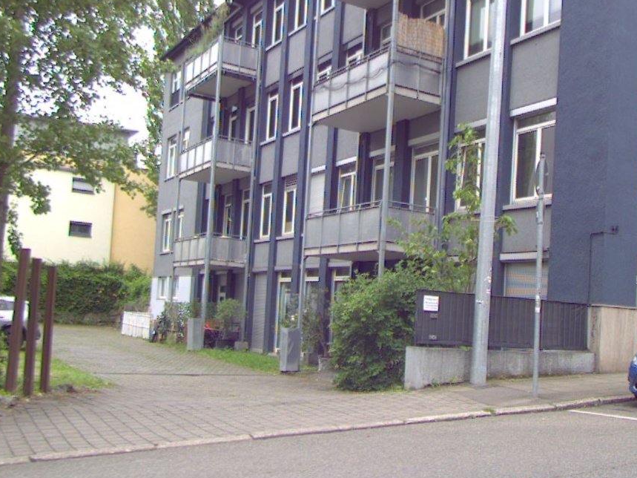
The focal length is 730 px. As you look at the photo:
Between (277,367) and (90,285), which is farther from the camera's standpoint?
(90,285)

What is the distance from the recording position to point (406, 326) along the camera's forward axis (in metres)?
15.4

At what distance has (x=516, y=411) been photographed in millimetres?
9789

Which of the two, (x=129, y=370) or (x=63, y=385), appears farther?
(x=129, y=370)

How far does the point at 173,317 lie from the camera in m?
30.3

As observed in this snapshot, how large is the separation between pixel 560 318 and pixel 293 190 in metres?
13.9

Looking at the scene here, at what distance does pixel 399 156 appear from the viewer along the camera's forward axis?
20799 mm

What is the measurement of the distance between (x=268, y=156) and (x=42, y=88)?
18489 mm

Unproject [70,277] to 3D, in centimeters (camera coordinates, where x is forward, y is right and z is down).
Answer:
(4398, -1493, 224)

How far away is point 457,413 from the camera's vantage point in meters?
9.64

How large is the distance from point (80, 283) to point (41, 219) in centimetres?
594

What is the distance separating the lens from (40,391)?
10867 millimetres

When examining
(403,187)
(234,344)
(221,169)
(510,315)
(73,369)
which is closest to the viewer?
(510,315)

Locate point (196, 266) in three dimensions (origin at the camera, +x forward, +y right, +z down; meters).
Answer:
(34.43, -5.77, 1.24)

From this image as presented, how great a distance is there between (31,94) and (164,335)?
21.6 metres

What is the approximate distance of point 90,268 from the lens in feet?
148

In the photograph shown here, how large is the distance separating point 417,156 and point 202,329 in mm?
12849

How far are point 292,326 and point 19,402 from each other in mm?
12057

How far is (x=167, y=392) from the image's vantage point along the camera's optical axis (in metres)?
12.2

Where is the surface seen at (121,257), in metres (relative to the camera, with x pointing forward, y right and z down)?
(45.92, -12.34, 1.13)

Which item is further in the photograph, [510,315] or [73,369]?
[73,369]

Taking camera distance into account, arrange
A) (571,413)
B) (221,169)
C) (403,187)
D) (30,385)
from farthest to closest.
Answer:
(221,169)
(403,187)
(30,385)
(571,413)

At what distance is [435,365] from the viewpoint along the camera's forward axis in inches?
490
